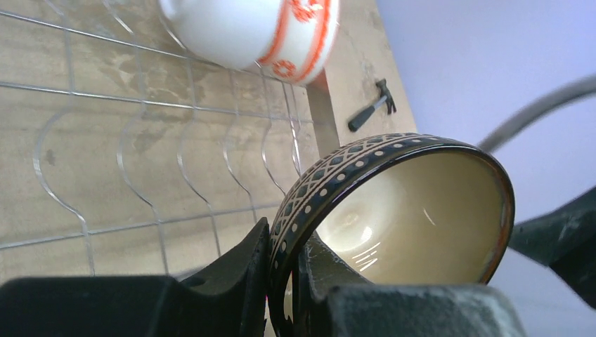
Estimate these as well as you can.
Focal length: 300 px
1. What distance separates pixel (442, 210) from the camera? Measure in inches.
Roughly 5.8 inches from the viewpoint.
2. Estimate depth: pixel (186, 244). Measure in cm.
24.9 centimetres or so.
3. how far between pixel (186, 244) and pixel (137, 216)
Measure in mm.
Roughly 45 millimetres in a straight line.
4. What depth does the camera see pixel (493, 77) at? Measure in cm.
The depth is 57.5 centimetres.
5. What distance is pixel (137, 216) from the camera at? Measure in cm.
Somewhere near 22.7 centimetres.
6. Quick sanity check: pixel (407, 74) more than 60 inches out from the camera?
No
